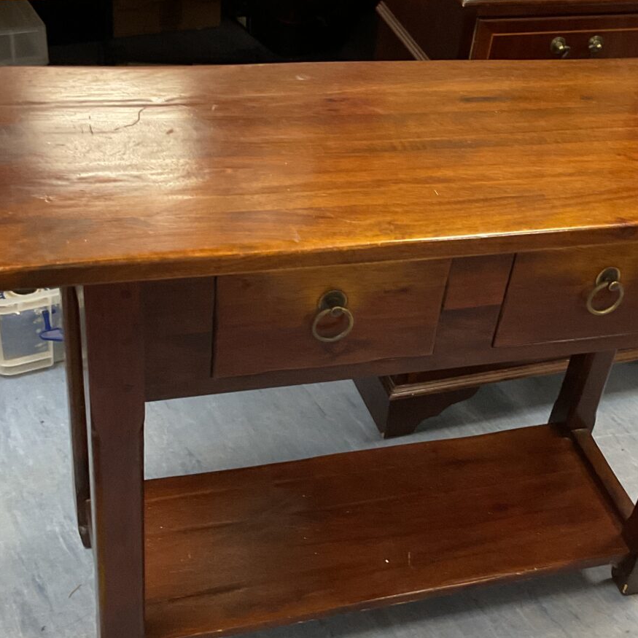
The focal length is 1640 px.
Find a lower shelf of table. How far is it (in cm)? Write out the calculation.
Position in the image: (369, 531)
Opposite edges: (145, 566), (617, 489)
Span in the image = sqrt((617 - 145)^2 + (566 - 489)^2) = 478 px
Real span: about 72.2 cm
Depth = focal length * real span / span in the image = 1640 * 72.2 / 478 = 247.7 cm
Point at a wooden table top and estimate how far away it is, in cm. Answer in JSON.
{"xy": [380, 161], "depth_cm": 198.3}
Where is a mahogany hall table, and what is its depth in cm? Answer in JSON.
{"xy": [388, 287], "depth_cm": 197.9}
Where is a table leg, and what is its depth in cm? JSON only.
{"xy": [117, 476], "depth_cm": 201.5}
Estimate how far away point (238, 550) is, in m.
2.394
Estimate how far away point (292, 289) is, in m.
1.936
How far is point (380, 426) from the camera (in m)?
2.835
